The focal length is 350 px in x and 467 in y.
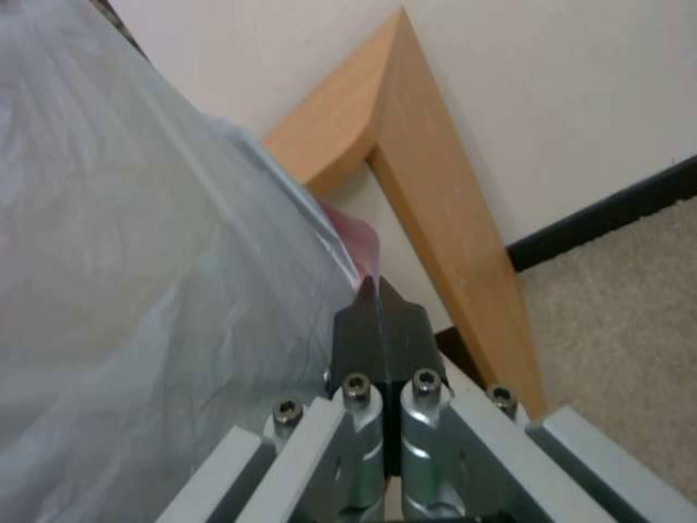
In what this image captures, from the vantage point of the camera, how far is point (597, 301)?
1.925 feet

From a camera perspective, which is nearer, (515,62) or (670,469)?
(670,469)

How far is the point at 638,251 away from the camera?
59.2 cm

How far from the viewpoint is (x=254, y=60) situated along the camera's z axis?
0.608m

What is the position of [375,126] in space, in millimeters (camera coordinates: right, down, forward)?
(20, -76, 263)

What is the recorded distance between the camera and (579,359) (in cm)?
55.0

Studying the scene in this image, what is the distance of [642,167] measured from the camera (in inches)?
23.81

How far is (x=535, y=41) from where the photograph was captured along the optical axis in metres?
0.535

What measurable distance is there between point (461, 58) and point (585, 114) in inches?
8.64

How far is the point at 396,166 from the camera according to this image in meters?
0.277

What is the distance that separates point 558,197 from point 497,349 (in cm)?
38.6

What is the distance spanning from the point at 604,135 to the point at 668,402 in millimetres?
326

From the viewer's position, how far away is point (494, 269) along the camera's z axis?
20.55 inches

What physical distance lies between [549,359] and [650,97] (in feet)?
1.139

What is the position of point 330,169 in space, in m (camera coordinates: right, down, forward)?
(-0.013, -0.052, 0.264)

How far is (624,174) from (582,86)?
158mm

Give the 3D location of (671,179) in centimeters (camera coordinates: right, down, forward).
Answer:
(55.3, -10.8, 59.6)

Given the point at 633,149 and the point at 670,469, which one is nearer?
the point at 670,469

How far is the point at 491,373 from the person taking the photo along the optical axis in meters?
0.346

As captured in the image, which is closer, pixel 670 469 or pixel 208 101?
pixel 670 469

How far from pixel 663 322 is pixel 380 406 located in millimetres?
619
